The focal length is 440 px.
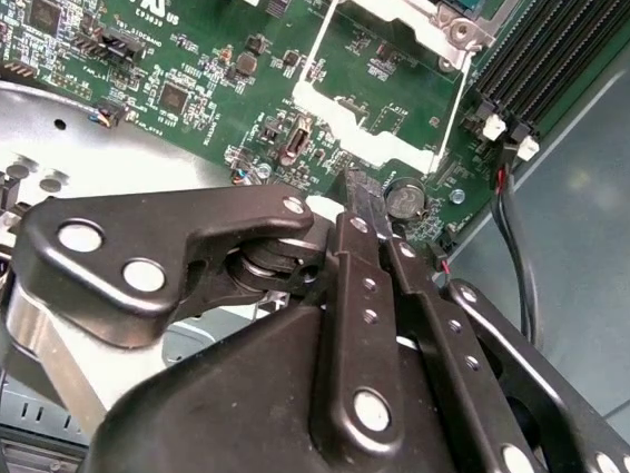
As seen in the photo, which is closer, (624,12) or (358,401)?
(358,401)

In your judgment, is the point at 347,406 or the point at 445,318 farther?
the point at 445,318

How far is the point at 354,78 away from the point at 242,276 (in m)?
0.122

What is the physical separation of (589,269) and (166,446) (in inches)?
6.37

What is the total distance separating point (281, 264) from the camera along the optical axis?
0.111m

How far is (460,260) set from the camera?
0.235 metres

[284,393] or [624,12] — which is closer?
[284,393]

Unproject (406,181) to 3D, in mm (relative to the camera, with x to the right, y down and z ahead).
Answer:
(46, -27, 220)

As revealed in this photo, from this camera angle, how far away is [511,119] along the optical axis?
0.193 meters

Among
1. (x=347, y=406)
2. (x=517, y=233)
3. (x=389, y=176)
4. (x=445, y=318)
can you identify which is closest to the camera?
(x=347, y=406)

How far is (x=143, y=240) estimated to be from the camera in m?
0.077

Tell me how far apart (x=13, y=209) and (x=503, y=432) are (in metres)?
0.229

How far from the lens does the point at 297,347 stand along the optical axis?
7.7 cm

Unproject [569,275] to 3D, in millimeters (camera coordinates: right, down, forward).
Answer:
(98, 15, 168)

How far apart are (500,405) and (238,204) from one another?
69mm

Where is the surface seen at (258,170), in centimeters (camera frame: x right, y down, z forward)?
(-2.8, -3.3, 21.9)

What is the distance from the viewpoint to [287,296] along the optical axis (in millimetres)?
117

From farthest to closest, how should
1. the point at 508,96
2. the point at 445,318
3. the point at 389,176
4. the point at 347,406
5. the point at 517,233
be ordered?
1. the point at 389,176
2. the point at 508,96
3. the point at 517,233
4. the point at 445,318
5. the point at 347,406

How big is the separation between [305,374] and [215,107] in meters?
0.160

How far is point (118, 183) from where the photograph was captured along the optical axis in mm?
240

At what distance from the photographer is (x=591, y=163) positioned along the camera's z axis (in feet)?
0.593

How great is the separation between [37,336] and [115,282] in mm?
18

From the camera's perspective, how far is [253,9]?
0.587 feet
